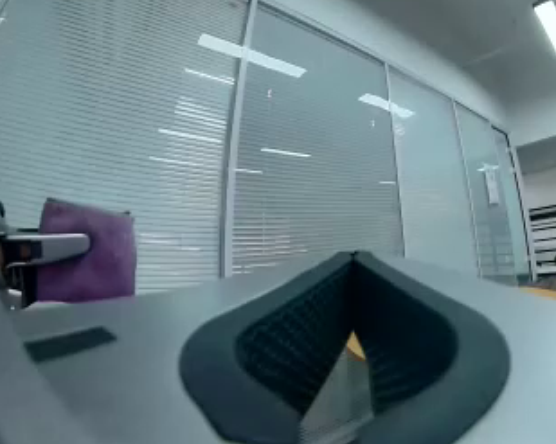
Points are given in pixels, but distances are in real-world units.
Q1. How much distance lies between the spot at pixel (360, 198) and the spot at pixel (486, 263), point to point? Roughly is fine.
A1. 179cm

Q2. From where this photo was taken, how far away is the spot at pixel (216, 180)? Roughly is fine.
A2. 119cm

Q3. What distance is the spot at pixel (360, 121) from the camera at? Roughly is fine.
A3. 156cm

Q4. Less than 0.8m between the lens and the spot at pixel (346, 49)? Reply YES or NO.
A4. NO

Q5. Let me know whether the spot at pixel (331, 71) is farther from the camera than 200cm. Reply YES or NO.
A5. NO

